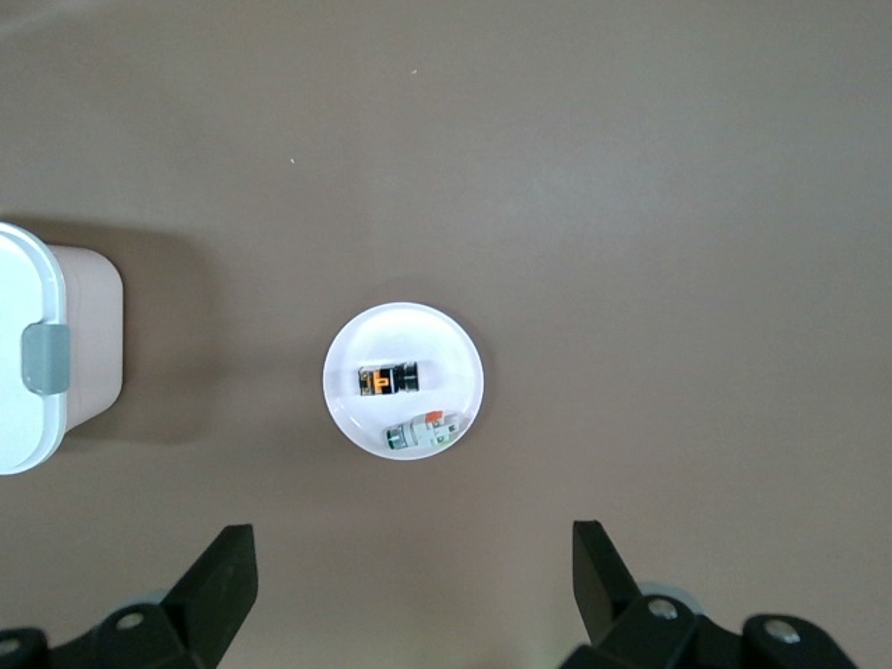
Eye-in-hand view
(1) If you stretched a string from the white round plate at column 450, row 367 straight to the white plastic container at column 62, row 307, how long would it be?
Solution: 15.4 inches.
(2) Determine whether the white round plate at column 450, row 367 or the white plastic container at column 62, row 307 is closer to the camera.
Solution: The white plastic container.
